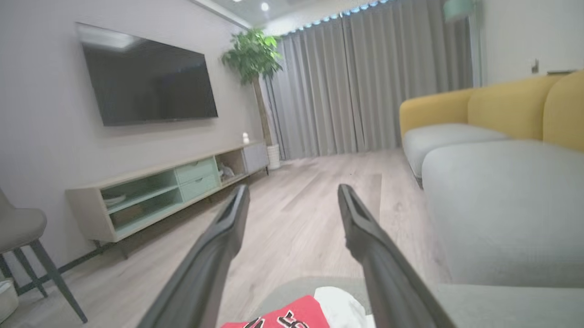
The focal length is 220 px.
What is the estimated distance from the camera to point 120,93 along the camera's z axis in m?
1.666

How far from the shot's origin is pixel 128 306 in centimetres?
96.5

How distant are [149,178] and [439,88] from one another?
3.573 metres

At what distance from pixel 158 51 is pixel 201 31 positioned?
0.853m

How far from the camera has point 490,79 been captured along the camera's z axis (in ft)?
7.587

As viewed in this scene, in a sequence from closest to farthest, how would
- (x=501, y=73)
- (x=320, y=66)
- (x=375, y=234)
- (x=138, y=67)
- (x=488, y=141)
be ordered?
(x=375, y=234) → (x=488, y=141) → (x=138, y=67) → (x=501, y=73) → (x=320, y=66)

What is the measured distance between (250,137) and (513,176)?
298.6cm

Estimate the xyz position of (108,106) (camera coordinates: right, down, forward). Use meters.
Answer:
(-1.342, -0.490, 1.586)

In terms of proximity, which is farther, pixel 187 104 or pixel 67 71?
pixel 187 104

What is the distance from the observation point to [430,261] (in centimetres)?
91.5

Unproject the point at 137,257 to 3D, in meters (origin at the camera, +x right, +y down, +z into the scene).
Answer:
(-0.996, 0.542, 1.405)

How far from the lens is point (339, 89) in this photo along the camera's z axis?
3.421 m

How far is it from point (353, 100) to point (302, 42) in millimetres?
1223

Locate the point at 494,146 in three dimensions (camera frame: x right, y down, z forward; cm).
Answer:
(101.7, -13.9, 108.7)

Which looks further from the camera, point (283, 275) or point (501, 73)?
point (501, 73)

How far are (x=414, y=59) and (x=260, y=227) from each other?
3.043 meters

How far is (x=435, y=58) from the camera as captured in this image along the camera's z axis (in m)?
2.877

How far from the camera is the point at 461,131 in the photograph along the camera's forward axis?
65.00 inches

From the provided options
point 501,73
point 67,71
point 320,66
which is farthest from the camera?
point 320,66

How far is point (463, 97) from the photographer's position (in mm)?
2173

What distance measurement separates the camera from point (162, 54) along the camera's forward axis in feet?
6.540

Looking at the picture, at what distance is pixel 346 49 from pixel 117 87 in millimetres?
2905
